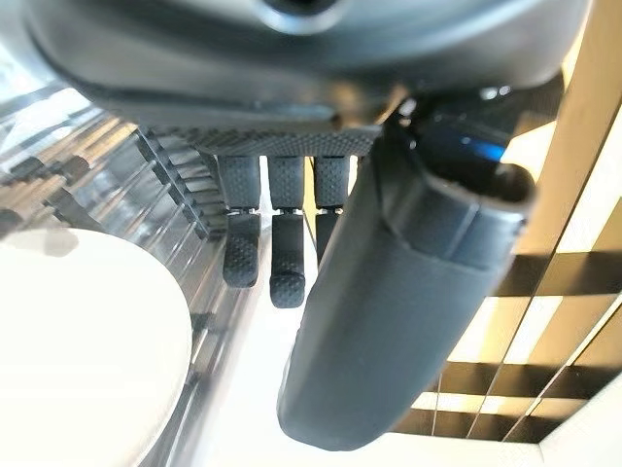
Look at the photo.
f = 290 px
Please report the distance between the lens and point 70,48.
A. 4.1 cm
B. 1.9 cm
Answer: A
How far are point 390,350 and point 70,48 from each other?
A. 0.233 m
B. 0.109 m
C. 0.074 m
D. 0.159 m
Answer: C
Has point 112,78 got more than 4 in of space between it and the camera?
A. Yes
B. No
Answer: B
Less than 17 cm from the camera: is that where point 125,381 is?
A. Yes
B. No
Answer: B
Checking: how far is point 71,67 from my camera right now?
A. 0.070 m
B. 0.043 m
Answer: B
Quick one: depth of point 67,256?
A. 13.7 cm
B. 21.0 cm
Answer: B
